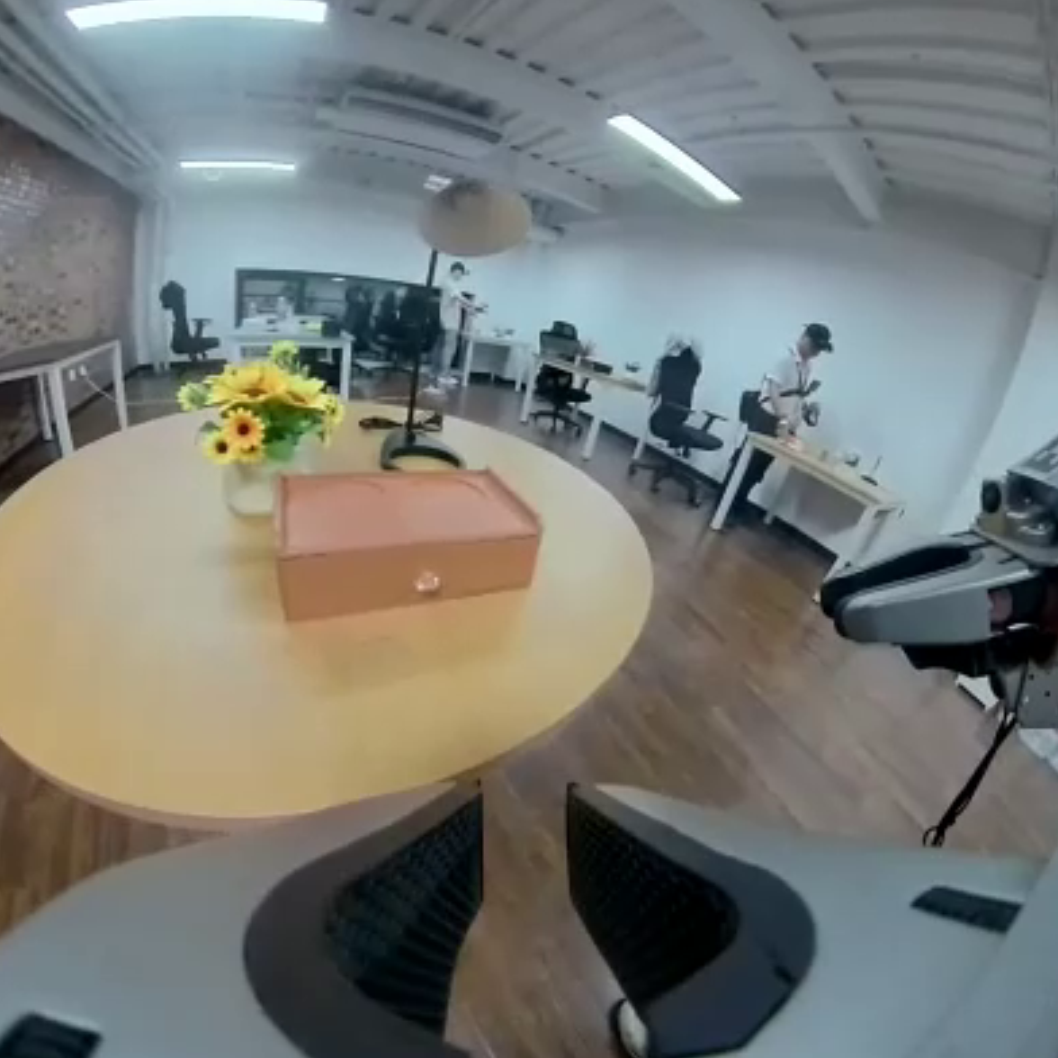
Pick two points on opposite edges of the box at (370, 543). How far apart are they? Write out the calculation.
Physical size ~ 23.1 cm
Endpoints: (276, 548), (540, 536)
Size in the image = sqrt((540 - 276)**2 + (548 - 536)**2) = 264 px
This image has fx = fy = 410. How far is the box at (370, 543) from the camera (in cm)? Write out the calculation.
Distance = focal length * physical size / size in the image = 410 * 23.1 / 264 = 35.9 cm
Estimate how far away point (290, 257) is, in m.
3.771
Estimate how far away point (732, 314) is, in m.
3.301
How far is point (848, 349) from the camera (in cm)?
258.8
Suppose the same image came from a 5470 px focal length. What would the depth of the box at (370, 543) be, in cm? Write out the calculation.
Distance = focal length * physical size / size in the image = 5470 * 23.1 / 264 = 478.6 cm
